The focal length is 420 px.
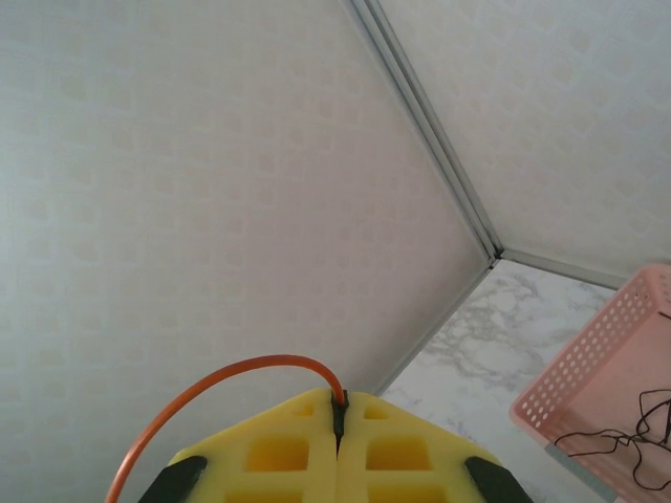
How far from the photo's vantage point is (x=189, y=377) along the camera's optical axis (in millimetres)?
652

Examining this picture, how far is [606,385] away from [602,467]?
0.364ft

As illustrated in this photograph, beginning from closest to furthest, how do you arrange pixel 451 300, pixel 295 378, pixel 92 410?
pixel 92 410 → pixel 295 378 → pixel 451 300

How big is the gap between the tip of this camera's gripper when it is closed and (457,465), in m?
0.04

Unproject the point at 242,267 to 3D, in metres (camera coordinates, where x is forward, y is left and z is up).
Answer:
(0.654, 0.147, -0.021)

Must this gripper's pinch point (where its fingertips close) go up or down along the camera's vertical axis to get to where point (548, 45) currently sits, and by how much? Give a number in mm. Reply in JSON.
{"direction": "up", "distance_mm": 275}

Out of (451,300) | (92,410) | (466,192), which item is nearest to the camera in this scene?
(92,410)

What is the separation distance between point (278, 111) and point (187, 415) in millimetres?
503

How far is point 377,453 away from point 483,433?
24.68 inches

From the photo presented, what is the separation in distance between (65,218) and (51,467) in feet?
1.20

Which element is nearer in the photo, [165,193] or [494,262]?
[165,193]

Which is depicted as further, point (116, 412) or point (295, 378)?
point (295, 378)

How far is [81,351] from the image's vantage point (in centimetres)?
56.8

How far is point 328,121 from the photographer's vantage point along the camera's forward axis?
0.67 meters

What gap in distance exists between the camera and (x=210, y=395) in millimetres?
675

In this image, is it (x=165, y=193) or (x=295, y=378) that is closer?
(x=165, y=193)

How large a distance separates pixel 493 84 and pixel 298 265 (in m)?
0.40

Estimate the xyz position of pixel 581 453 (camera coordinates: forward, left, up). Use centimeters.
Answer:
(51.1, -30.6, -24.8)

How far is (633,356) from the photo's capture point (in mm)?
563

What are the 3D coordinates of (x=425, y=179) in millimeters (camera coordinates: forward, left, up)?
(795, -172, 144)

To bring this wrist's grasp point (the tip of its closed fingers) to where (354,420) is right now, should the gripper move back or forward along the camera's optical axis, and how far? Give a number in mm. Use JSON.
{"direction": "back", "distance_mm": 17}

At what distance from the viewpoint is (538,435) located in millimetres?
488

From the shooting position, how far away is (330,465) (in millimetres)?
62

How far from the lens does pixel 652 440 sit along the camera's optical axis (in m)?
0.49

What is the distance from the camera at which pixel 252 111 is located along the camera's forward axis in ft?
2.00

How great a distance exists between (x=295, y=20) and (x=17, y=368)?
618 mm

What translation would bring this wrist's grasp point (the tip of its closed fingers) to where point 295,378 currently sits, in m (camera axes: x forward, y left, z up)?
(0.655, 0.074, -0.189)
